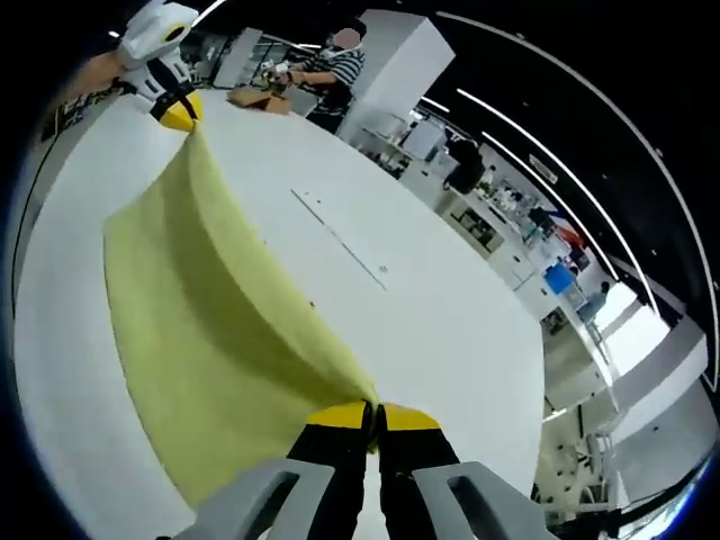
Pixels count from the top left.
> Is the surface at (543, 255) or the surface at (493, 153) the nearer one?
The surface at (543, 255)
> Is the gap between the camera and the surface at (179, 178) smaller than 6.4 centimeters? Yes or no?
No
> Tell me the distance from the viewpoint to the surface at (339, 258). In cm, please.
Approximately 37.3 centimeters
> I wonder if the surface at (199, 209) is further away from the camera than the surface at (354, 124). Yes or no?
No
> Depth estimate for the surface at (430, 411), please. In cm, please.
Approximately 26.5 centimeters
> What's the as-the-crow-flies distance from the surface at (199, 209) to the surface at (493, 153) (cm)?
Approximately 636.3 centimeters
